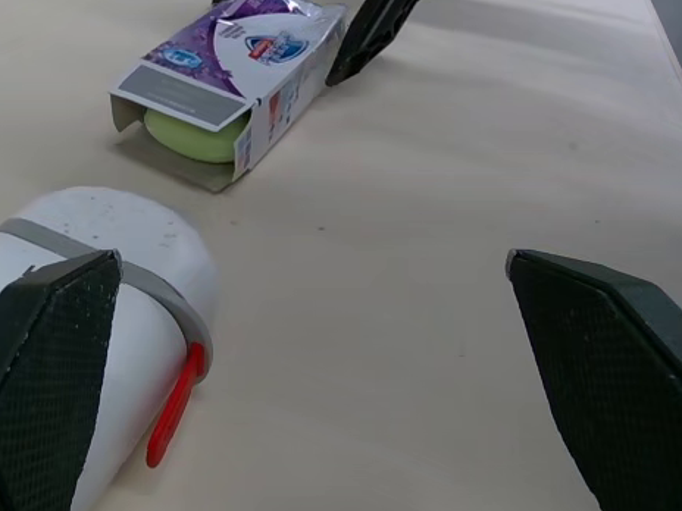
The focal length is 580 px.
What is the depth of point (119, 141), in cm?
24.3
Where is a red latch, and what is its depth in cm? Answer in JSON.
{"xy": [193, 370], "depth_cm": 14.7}
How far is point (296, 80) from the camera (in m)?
0.252
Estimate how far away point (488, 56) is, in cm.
35.1
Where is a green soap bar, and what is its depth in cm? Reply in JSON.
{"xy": [205, 146], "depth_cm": 22.4}
